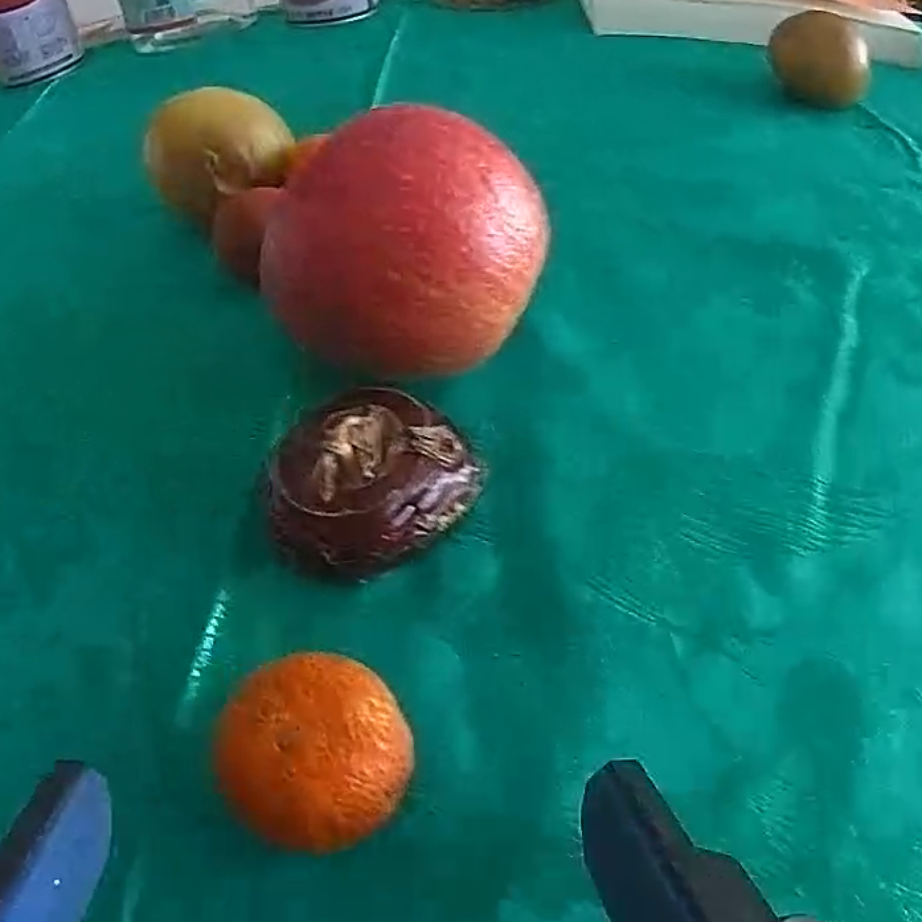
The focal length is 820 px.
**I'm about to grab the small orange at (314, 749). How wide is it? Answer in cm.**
3.1 cm.

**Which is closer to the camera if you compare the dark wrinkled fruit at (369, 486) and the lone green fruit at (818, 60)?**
The dark wrinkled fruit.

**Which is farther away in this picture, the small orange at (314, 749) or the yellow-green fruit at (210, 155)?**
The yellow-green fruit.

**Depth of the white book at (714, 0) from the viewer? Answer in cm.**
33.5 cm.

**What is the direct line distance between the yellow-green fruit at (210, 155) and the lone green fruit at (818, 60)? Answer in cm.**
26.8 cm.

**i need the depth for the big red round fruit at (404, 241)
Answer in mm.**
158 mm.

